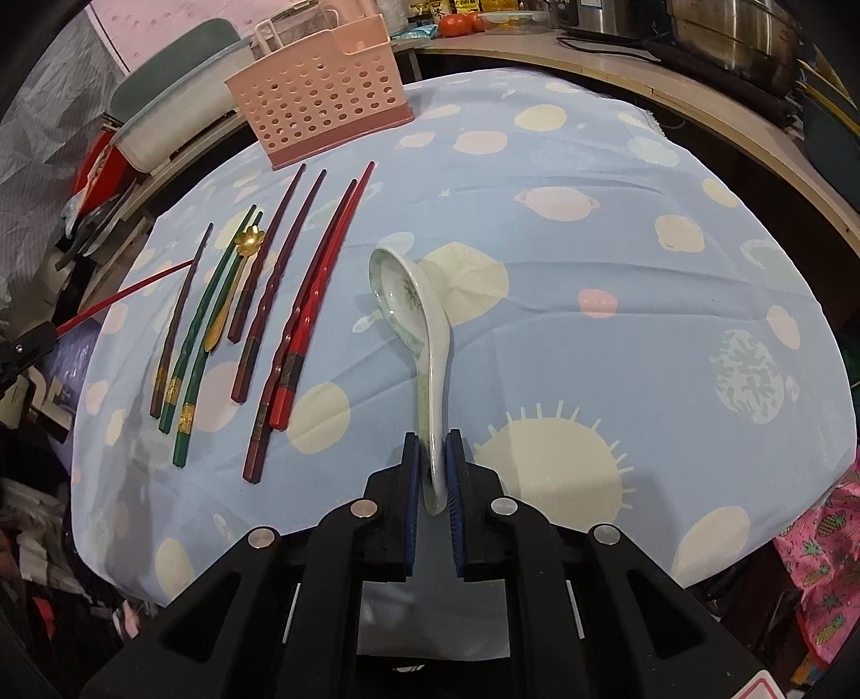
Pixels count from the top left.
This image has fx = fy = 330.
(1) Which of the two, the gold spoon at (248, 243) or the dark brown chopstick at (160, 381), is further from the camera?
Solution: gold spoon
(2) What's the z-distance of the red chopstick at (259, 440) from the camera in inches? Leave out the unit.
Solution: 5.6
